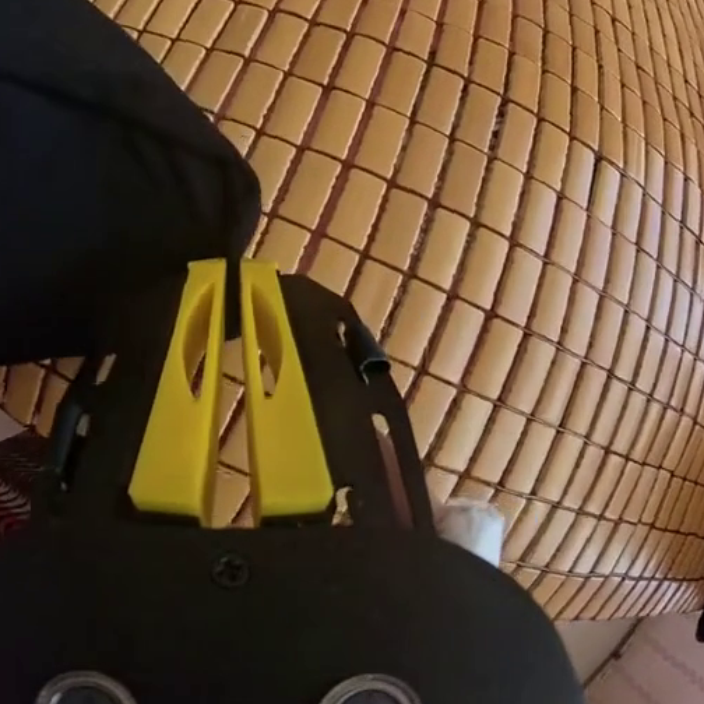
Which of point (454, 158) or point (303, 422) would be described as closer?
point (303, 422)

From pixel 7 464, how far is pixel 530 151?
1.979ft

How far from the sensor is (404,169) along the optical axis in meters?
0.177

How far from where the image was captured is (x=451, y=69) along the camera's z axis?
17.7 cm

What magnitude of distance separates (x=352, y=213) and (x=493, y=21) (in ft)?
0.528

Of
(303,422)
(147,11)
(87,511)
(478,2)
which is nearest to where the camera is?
(87,511)

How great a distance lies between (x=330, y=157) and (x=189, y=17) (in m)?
0.119

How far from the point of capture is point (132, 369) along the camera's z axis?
72 millimetres

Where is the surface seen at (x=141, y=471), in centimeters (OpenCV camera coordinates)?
(-3.4, 2.2, 6.0)

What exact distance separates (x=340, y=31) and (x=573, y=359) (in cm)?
21.5

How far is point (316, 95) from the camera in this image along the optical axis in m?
0.166

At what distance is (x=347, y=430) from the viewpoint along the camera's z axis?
7.6 cm

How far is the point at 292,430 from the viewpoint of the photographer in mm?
73

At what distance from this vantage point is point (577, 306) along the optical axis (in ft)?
0.664

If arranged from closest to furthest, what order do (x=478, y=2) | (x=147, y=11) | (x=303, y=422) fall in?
(x=303, y=422)
(x=147, y=11)
(x=478, y=2)

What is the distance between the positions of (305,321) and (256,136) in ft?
0.408

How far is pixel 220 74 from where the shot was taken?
0.157 metres

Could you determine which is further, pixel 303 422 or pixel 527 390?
pixel 527 390

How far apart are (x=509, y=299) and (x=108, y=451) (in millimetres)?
184

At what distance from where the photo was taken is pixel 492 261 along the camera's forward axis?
7.45 inches

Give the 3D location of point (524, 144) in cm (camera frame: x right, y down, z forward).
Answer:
(9.9, -10.2, 18.7)

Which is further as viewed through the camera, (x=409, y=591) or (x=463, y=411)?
(x=463, y=411)

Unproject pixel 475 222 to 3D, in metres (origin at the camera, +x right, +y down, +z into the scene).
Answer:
(0.063, -0.060, 0.186)
